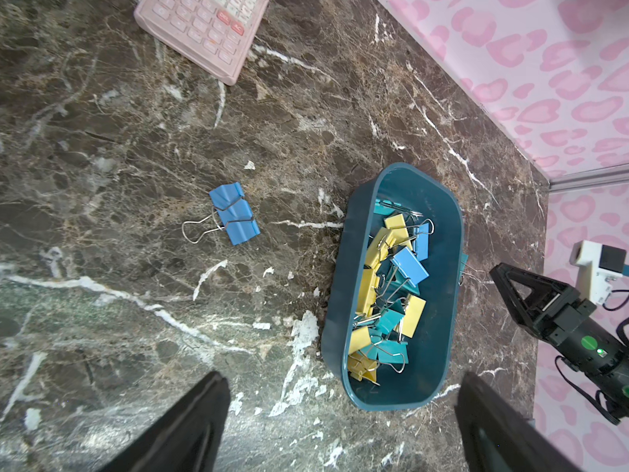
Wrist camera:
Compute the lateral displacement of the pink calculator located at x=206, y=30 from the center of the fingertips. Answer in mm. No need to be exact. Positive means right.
-118
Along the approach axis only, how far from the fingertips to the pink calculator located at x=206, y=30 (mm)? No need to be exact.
222
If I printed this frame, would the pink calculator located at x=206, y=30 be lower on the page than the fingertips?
no
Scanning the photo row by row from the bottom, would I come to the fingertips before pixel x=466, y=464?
no
